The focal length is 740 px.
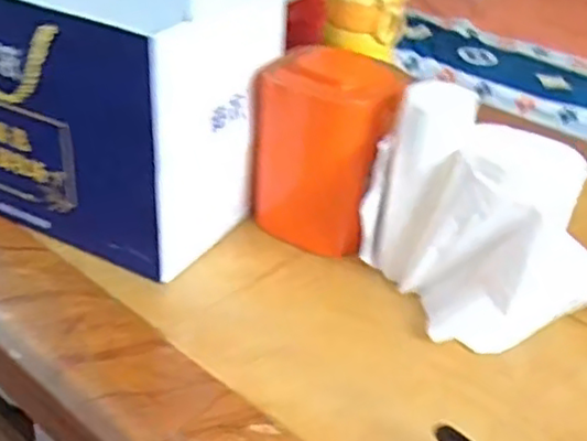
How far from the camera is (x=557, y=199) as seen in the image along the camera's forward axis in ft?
1.64

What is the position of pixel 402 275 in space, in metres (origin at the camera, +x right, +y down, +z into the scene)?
(0.088, 0.044, 0.589)

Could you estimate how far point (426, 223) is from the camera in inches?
21.74

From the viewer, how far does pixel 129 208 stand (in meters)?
0.56

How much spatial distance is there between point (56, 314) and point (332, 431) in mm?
223

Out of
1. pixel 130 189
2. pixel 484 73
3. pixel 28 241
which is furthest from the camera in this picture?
pixel 484 73

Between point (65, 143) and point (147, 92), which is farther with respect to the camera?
point (65, 143)

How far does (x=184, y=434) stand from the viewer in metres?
0.46

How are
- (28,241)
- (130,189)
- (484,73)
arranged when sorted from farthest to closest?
(484,73)
(28,241)
(130,189)

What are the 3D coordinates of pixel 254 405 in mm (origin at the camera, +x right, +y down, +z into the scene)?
(-25, 121, 486)

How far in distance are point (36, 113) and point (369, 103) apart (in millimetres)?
251

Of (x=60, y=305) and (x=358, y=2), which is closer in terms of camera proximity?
(x=60, y=305)

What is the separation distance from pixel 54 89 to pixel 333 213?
23.5cm

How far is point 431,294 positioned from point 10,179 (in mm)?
353

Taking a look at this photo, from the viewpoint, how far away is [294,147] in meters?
0.60

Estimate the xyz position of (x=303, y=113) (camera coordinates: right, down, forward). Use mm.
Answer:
(8, -84, 580)

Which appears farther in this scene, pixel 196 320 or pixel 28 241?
pixel 28 241

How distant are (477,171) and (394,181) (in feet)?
0.24

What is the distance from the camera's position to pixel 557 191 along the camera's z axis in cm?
50.2

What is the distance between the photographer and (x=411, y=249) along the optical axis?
1.881 feet

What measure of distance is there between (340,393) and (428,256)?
0.431ft

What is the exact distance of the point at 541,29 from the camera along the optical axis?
5.147 feet

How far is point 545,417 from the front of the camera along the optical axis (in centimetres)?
49.3
